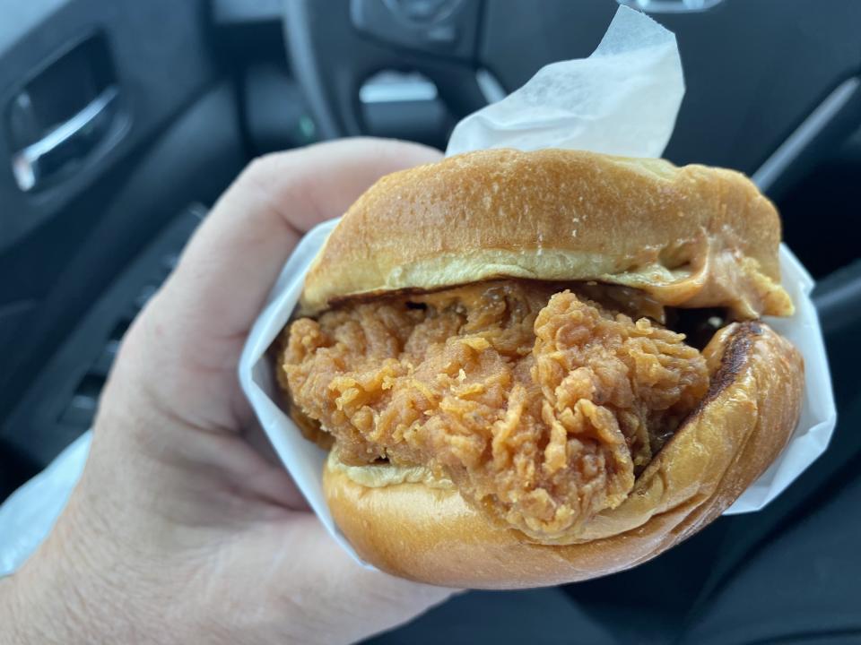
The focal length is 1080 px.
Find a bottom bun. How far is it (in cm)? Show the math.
Location: (614, 534)
Edge pixels: (374, 563), (797, 412)
Size in pixels = √((797 - 374)² + (563 - 412)²) = 449 px
Real size ≈ 9.5 cm
Depth = focal length × real size / size in pixels = 1080 × 9.5 / 449 = 22.9 cm
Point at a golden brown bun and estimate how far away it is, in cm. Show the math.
Location: (559, 228)
Edge pixels: (336, 228), (778, 232)
Size in pixels = √((778 - 336)² + (232 - 228)²) = 442 px
Real size ≈ 9.4 cm
Depth = focal length × real size / size in pixels = 1080 × 9.4 / 442 = 23.0 cm
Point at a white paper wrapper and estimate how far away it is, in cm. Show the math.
Location: (562, 124)
Edge pixels: (239, 365), (787, 249)
Size in pixels = √((787 - 239)² + (365 - 249)²) = 560 px
Real size ≈ 13.7 cm
Depth = focal length × real size / size in pixels = 1080 × 13.7 / 560 = 26.4 cm
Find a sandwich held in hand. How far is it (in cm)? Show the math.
Location: (543, 361)
Edge pixels: (299, 422), (787, 300)
Size in pixels = √((787 - 299)² + (422 - 300)²) = 503 px
Real size ≈ 10.7 cm
Depth = focal length × real size / size in pixels = 1080 × 10.7 / 503 = 23.0 cm
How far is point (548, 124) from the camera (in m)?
0.26
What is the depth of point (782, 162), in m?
0.35
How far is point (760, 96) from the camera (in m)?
0.35
